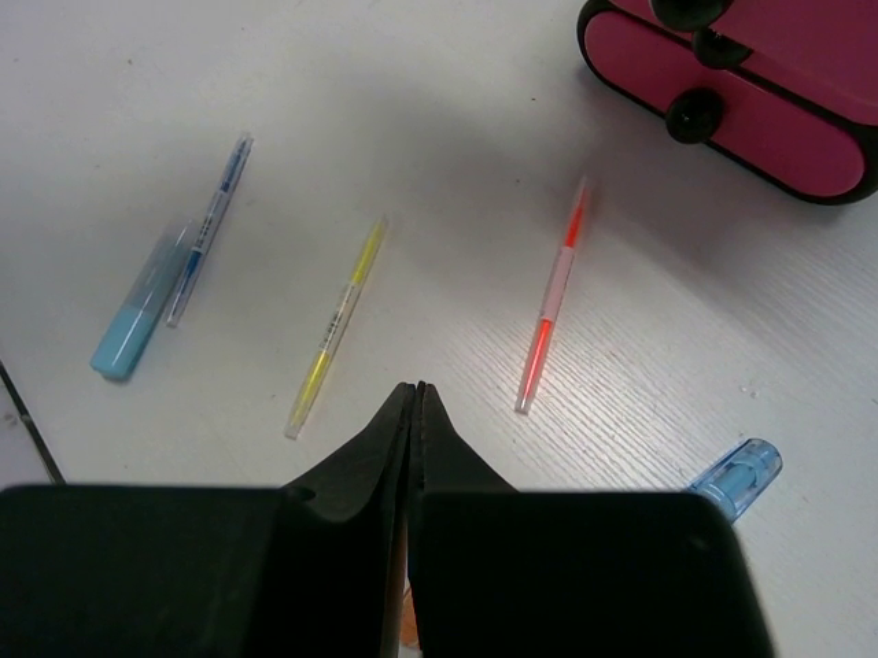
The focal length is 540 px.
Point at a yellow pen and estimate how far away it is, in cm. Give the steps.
Position in the image: (349, 298)
Opposite edges: (289, 436), (383, 220)
Size in the image = √((383 − 289)² + (436 − 220)²) = 236 px
True size ≈ 15.0 cm
Distance from the camera = focal length × true size / size in the image = 540 × 15.0 / 236 = 34.3 cm
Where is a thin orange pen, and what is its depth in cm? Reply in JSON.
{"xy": [563, 266], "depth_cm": 32.2}
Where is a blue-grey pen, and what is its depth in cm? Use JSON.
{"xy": [221, 199], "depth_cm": 38.6}
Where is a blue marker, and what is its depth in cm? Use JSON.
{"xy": [733, 483], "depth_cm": 26.3}
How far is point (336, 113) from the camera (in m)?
0.395
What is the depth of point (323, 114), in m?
0.397
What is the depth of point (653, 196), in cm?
33.2
